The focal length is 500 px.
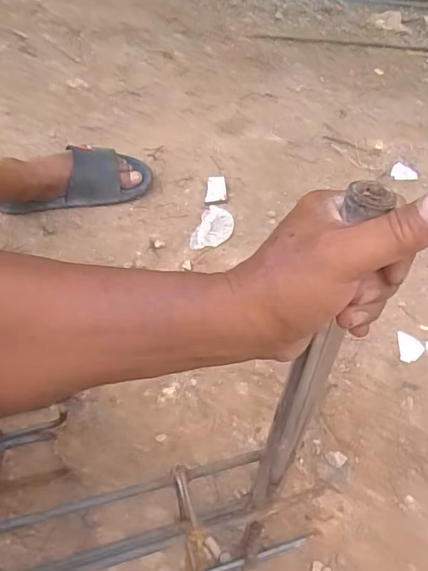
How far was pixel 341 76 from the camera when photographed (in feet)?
3.335

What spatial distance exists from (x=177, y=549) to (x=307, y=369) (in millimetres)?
302

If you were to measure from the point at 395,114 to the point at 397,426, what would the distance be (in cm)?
61.1

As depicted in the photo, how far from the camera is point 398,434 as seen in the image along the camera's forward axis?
0.584 meters

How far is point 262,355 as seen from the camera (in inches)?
10.58

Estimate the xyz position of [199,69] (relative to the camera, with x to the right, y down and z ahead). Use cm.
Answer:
(-3.1, -48.5, 108.0)

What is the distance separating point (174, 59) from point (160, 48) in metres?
0.067

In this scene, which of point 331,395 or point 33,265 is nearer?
point 33,265

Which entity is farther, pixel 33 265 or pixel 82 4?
pixel 82 4

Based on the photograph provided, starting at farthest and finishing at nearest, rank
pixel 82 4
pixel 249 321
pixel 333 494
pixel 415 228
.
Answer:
1. pixel 82 4
2. pixel 333 494
3. pixel 249 321
4. pixel 415 228

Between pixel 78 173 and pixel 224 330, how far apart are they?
64.0 centimetres

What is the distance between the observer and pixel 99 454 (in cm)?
59.6

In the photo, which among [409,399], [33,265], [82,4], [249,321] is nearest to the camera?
[249,321]

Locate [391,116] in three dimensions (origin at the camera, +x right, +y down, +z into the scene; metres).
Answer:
(0.346, -0.329, 0.915)

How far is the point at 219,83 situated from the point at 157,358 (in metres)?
0.905

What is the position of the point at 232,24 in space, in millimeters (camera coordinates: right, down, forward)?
(45, -644, 1170)

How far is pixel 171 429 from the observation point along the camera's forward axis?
1.978ft

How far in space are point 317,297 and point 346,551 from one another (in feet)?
1.283

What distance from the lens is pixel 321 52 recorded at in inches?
42.24

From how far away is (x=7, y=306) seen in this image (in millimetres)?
257

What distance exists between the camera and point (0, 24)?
4.103ft

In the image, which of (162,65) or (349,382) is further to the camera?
(162,65)

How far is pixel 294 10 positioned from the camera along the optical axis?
1204 millimetres
